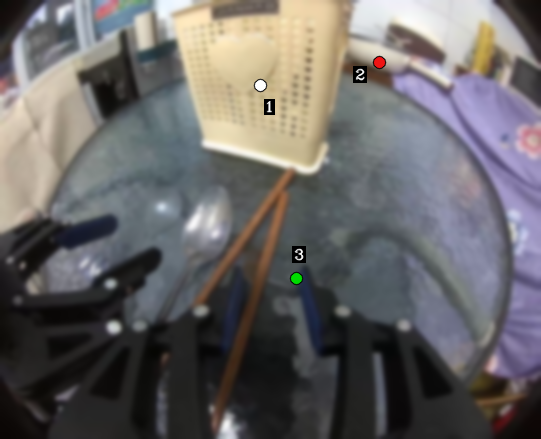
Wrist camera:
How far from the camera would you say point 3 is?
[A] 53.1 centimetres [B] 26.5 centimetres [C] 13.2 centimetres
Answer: C
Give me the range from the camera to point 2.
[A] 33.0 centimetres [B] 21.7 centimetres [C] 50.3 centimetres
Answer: C
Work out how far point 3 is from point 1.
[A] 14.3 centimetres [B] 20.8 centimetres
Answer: A
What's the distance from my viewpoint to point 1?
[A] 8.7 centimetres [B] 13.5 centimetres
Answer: B
